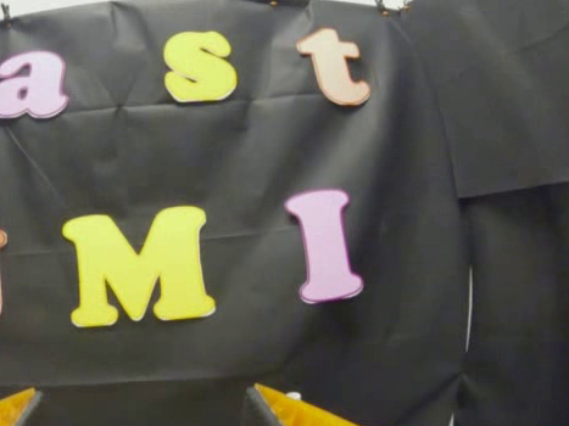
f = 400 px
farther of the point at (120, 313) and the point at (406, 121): point at (406, 121)
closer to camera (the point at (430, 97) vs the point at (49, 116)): point at (49, 116)
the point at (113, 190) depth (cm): 86.3
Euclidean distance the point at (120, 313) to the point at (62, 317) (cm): 13.9
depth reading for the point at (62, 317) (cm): 76.6
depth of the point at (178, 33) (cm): 98.5
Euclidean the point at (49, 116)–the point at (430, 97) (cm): 113.2
